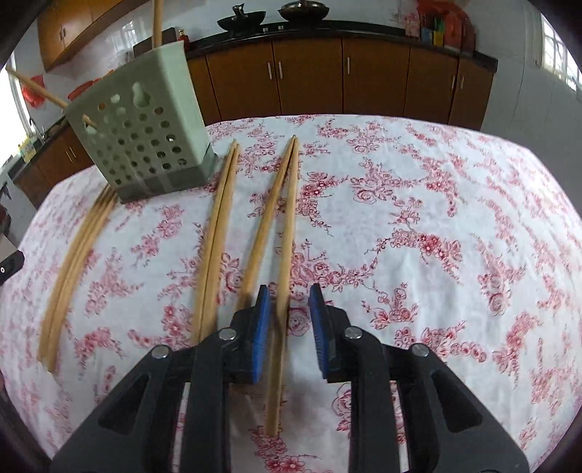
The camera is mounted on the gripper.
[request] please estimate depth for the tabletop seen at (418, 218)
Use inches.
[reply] Its depth is about 6.3 inches.
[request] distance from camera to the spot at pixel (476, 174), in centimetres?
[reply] 19.4 centimetres, roughly.
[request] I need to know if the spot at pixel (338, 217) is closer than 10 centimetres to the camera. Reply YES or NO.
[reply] NO
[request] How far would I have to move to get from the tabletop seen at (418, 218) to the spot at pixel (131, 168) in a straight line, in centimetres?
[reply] About 27.5 centimetres.
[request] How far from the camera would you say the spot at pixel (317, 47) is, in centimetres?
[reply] About 87.3 centimetres.
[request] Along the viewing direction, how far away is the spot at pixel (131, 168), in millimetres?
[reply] Maybe 180 millimetres.
